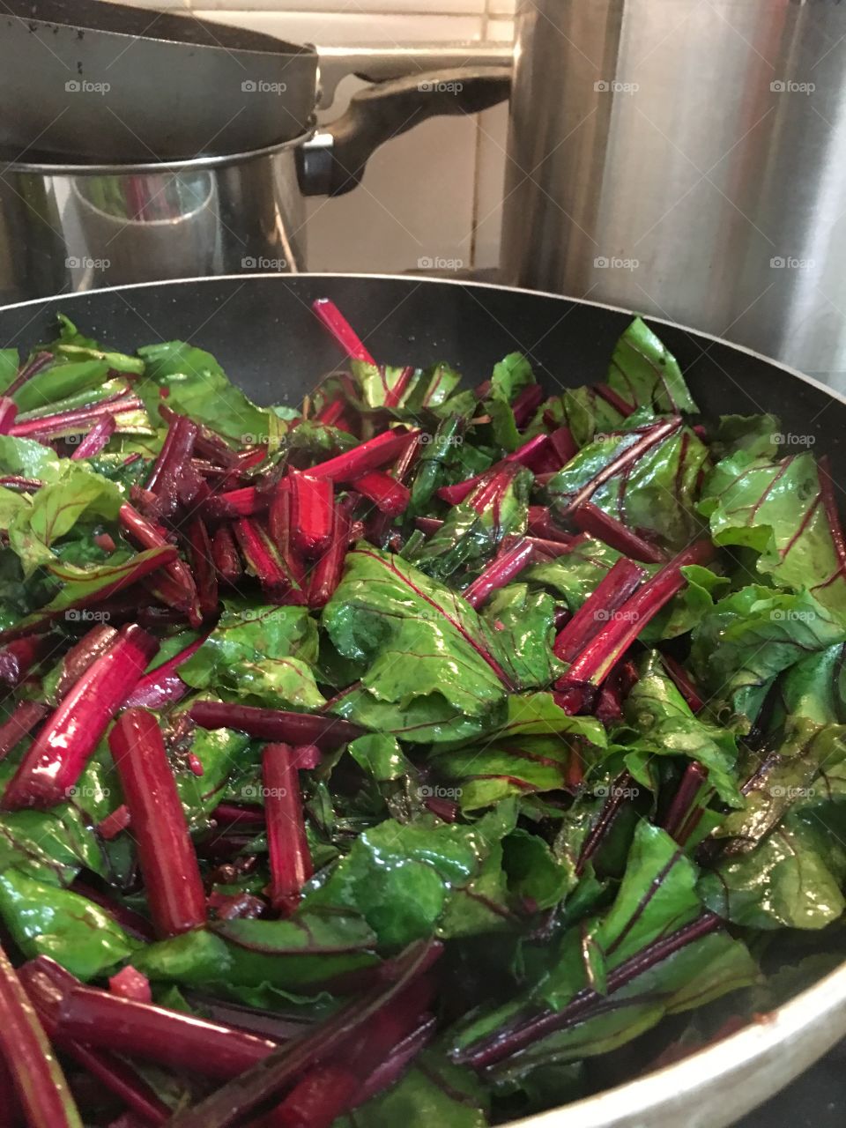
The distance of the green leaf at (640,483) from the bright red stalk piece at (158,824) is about 18.6 centimeters.
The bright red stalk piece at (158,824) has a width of 1.2 centimeters.
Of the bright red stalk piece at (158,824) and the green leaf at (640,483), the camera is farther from the green leaf.
